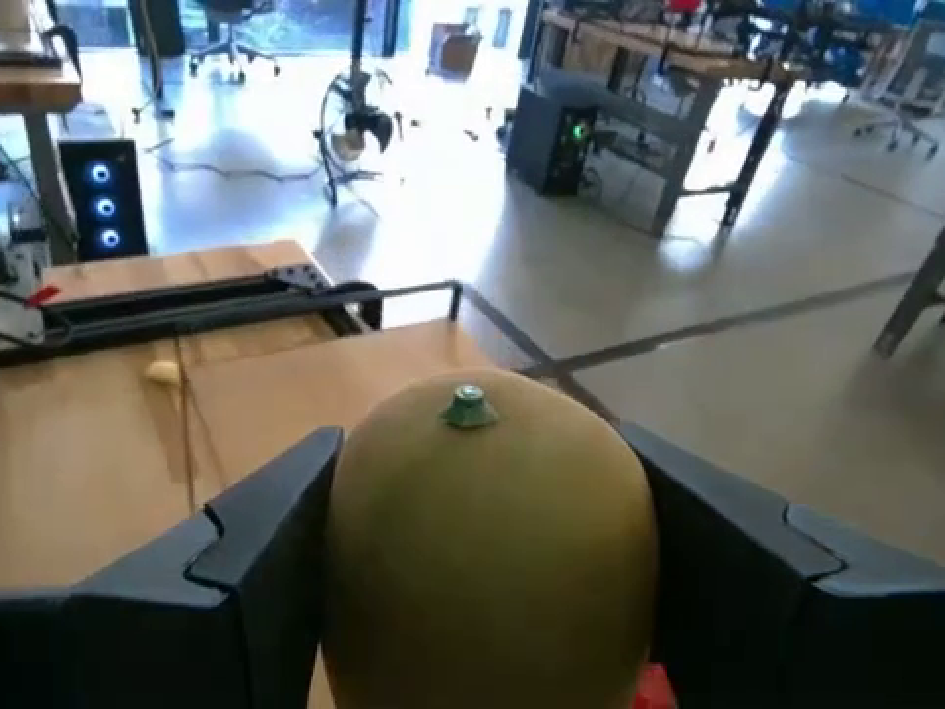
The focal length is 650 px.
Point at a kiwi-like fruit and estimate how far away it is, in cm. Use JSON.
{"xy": [489, 532], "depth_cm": 7.5}
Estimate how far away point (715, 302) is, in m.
2.705
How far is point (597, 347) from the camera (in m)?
2.301
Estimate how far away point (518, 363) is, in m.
2.165
